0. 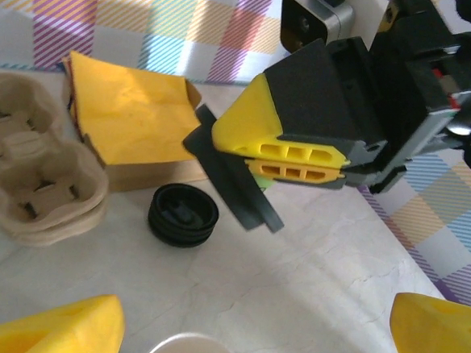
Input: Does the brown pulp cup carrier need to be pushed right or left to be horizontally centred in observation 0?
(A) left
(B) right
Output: (B)
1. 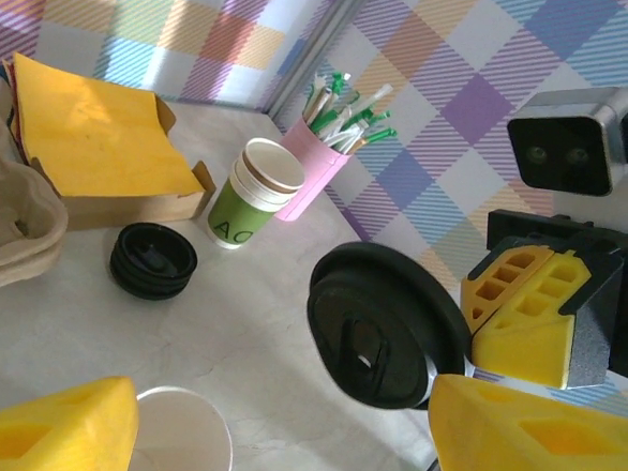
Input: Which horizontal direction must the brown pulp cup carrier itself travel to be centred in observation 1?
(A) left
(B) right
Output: (B)
